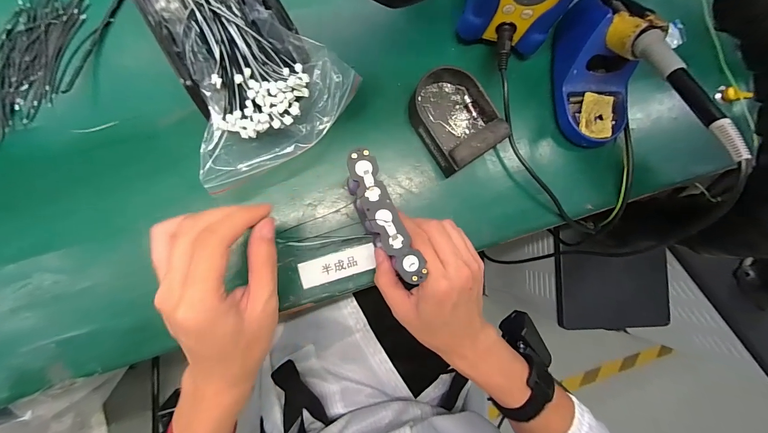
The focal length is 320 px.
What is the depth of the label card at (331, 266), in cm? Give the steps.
Opposite edges: (299, 277), (374, 254)
Physical span: about 8.0 cm
Apparent span = sqrt((374 - 299)^2 + (277 - 254)^2) = 78 px
Distance from the camera = focal length * physical span / apparent span = 320 * 8.0 / 78 = 32.8 cm
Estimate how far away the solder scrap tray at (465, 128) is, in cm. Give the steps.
Opposite edges: (425, 74), (480, 156)
Physical span: about 10.3 cm
Apparent span = sqrt((480 - 425)^2 + (156 - 74)^2) = 99 px
Distance from the camera = focal length * physical span / apparent span = 320 * 10.3 / 99 = 33.3 cm
